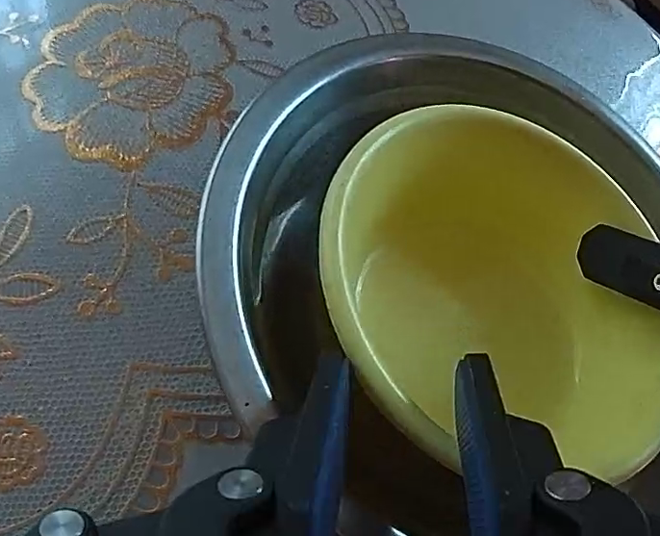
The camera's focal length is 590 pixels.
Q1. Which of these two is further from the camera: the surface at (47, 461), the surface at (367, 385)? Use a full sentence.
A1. Of the surface at (47, 461) and the surface at (367, 385), the one with the larger depth is the surface at (47, 461).

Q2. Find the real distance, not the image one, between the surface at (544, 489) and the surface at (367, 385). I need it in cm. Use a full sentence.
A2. As the crow flies, the surface at (544, 489) to the surface at (367, 385) is 5.3 cm.

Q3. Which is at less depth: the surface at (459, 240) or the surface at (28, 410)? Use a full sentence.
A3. Checking the surface at (459, 240) against the surface at (28, 410), the one with less depth is the surface at (28, 410).

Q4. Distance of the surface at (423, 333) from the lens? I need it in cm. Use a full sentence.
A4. From the lens, the surface at (423, 333) is about 16.6 cm away.

